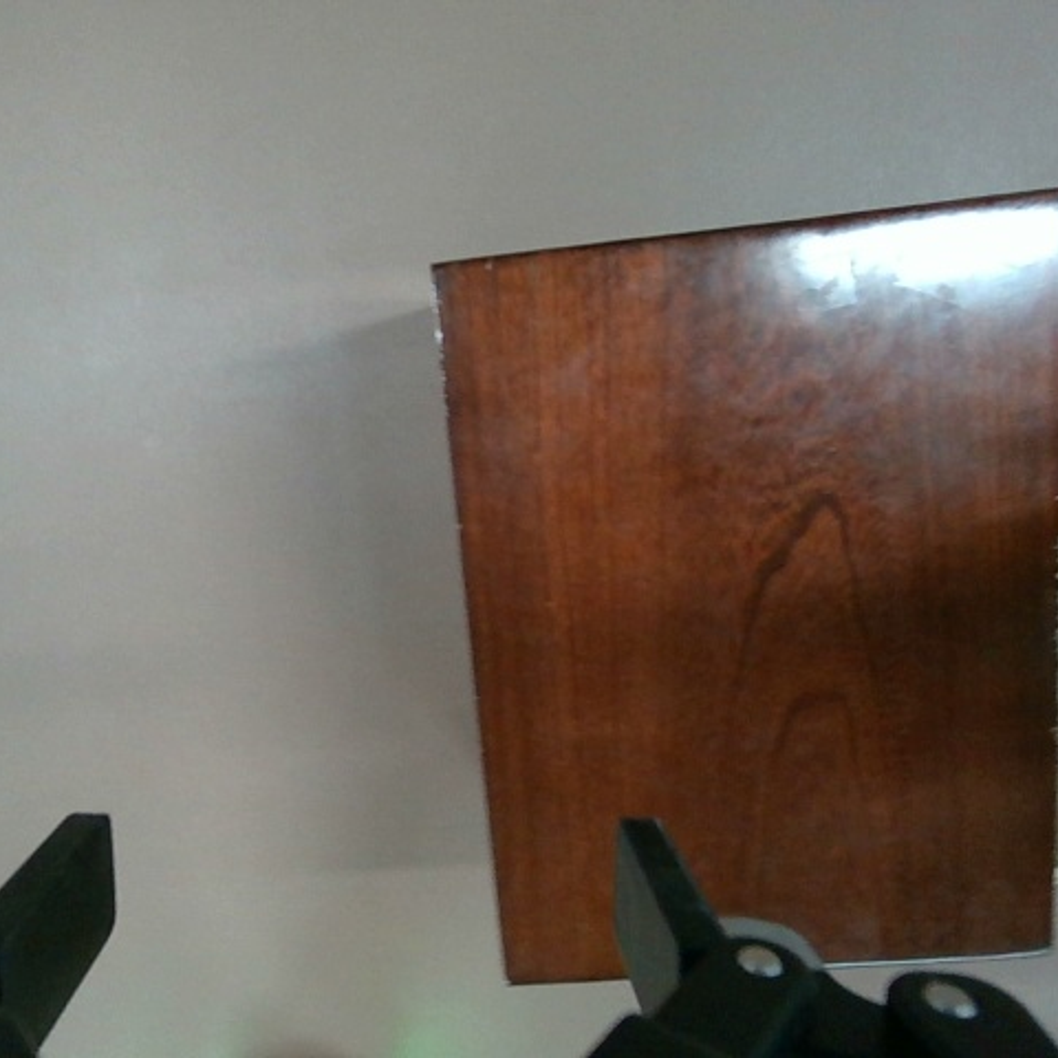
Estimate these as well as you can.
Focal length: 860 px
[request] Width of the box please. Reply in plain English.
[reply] The real-world width of the box is close to 25 cm.
